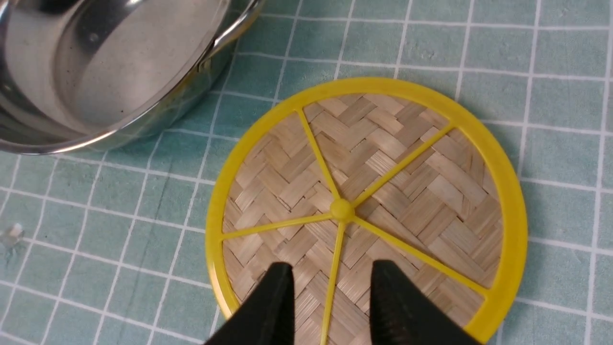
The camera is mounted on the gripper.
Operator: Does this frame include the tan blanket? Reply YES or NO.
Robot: NO.
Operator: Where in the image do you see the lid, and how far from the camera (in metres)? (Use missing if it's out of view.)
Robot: <342, 209>, 0.27m
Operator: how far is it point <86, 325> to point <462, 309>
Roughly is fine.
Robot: 0.27m.
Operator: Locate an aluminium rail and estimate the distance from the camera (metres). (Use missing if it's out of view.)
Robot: missing
